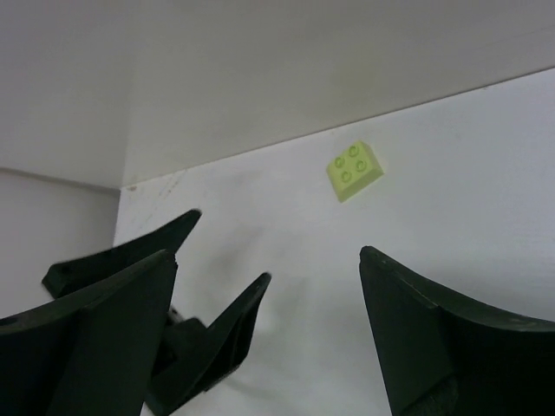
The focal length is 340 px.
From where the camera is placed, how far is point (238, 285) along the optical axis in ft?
1.29

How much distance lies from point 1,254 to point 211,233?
0.44m

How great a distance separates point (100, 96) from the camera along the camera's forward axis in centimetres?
29.4

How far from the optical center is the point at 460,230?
0.24m

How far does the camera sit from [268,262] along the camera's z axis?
366 mm

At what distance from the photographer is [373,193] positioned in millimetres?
294

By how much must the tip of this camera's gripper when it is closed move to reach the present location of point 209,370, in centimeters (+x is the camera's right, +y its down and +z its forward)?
(-4.3, 9.2, 8.8)

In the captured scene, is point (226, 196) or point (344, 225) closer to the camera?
point (344, 225)

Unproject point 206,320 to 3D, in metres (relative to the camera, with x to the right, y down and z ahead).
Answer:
(-0.090, 0.136, 0.423)

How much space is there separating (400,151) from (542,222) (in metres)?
0.11

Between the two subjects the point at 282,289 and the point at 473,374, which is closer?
the point at 473,374

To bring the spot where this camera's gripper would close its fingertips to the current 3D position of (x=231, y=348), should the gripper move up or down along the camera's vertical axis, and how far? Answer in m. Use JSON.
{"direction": "down", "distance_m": 0.083}

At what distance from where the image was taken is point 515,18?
0.18 meters

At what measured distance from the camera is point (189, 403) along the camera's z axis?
41.8 centimetres

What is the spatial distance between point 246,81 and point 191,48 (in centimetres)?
5.0

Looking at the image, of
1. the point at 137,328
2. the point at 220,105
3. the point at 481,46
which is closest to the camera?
the point at 137,328

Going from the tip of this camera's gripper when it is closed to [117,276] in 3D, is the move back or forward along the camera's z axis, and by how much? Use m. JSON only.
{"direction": "back", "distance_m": 0.041}

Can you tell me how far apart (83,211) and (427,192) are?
0.69 metres

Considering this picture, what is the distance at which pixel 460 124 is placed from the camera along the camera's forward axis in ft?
0.83

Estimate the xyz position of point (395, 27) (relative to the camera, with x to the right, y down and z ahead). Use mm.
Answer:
(65, -102, 189)

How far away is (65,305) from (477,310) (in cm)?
9.9

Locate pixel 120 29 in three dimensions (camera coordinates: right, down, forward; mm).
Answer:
(-95, -109, 204)

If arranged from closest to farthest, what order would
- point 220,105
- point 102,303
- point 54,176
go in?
point 102,303
point 220,105
point 54,176

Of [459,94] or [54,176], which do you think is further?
[54,176]

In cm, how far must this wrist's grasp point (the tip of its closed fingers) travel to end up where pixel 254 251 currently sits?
23.8

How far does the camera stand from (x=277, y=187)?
377 mm

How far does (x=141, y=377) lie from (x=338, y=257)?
220 mm
